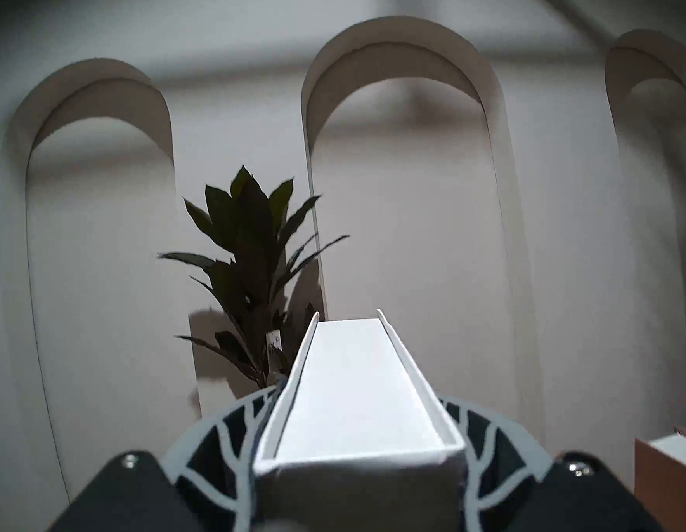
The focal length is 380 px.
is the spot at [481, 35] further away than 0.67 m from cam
Yep.
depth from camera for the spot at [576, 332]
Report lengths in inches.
54.0 in.
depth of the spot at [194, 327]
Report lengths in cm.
135.4 cm.
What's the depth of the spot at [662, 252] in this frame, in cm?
159.7 cm.
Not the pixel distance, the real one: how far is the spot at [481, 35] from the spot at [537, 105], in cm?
36.6 cm.
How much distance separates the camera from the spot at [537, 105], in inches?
56.2 in.
